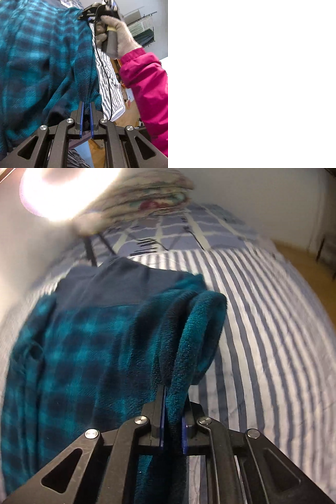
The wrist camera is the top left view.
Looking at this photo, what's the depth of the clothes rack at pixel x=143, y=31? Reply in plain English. From the lens, the clothes rack at pixel x=143, y=31 is about 1592 mm away.
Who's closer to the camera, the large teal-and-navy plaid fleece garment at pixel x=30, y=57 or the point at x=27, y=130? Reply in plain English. In the depth comparison of the large teal-and-navy plaid fleece garment at pixel x=30, y=57 and the point at x=27, y=130, the closer one is the point at x=27, y=130.
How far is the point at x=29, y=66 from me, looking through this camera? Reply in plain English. The range from the camera to the point at x=29, y=66 is 119 mm.
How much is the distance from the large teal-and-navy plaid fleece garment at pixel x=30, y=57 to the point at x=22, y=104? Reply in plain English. The segment joining the large teal-and-navy plaid fleece garment at pixel x=30, y=57 and the point at x=22, y=104 has a length of 81 mm.
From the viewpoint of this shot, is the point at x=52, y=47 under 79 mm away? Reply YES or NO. NO.
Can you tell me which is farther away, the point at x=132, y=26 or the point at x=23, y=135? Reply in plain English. Comparing the point at x=132, y=26 with the point at x=23, y=135, the object at greater depth is the point at x=132, y=26.
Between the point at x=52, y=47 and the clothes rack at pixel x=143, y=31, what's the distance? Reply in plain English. As the crow flies, the point at x=52, y=47 to the clothes rack at pixel x=143, y=31 is 2669 mm.
